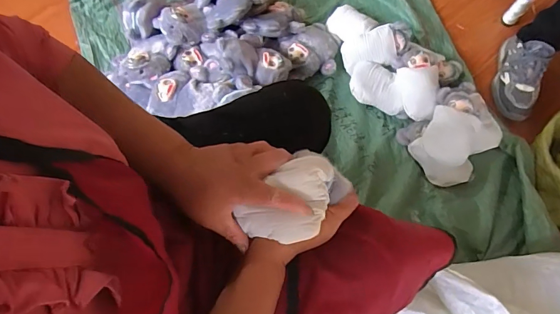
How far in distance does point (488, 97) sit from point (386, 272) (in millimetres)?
804

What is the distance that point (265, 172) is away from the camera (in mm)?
399

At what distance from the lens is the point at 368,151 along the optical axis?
964 millimetres

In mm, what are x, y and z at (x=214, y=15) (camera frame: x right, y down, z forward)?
(-165, -356, 961)

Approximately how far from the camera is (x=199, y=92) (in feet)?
2.890

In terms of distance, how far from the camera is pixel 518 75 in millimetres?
961

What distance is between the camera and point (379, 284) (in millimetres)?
430

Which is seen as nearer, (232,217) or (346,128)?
(232,217)

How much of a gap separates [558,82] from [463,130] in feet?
1.428

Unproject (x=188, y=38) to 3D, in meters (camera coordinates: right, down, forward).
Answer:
(-0.233, -0.302, 0.968)

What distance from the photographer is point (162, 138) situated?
400 millimetres

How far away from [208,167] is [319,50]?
70.8 centimetres

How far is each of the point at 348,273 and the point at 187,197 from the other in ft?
0.648

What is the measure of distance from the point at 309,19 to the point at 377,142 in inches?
15.92

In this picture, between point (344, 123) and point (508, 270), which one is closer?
point (508, 270)

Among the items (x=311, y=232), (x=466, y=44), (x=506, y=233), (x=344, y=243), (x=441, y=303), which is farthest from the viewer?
(x=466, y=44)

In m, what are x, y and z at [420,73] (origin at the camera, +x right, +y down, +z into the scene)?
(0.346, -0.206, 0.939)

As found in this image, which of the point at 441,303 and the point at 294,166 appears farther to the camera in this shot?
the point at 441,303

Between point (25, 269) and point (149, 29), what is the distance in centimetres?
88.9

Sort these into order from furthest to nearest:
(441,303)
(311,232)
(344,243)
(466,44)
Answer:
(466,44) → (441,303) → (344,243) → (311,232)

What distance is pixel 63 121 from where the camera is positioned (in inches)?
12.05

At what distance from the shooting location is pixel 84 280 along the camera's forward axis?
232 millimetres

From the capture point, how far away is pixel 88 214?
0.251 meters
